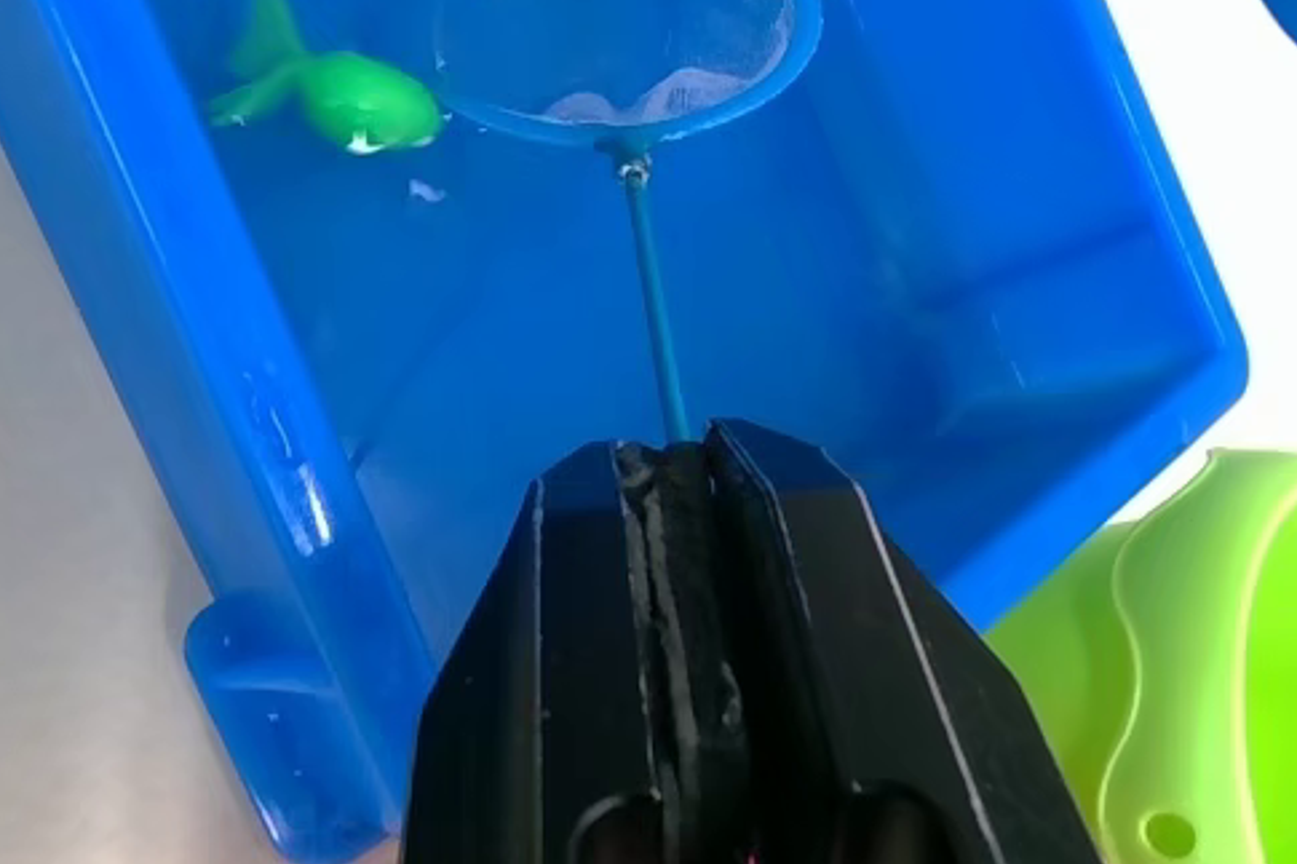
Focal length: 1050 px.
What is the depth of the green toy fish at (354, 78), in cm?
16.6
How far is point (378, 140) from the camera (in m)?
0.167
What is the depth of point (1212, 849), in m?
0.166
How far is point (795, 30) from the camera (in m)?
0.173
